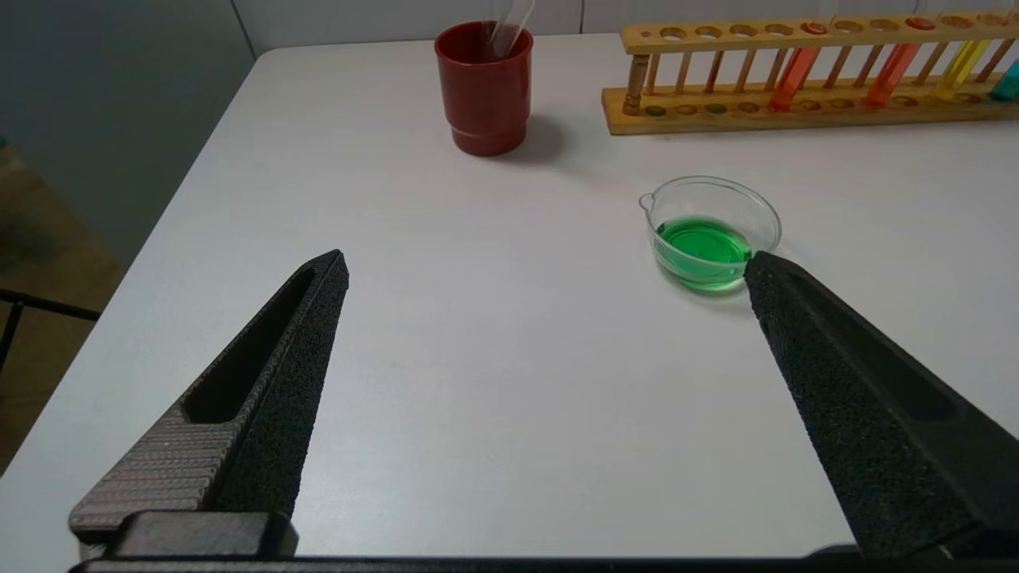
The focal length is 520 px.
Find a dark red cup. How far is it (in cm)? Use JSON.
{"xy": [486, 86], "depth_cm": 41.1}
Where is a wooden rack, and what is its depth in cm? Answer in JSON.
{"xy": [709, 106], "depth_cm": 49.0}
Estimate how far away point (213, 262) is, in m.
0.393
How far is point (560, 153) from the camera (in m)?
0.463
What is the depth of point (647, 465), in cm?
28.2
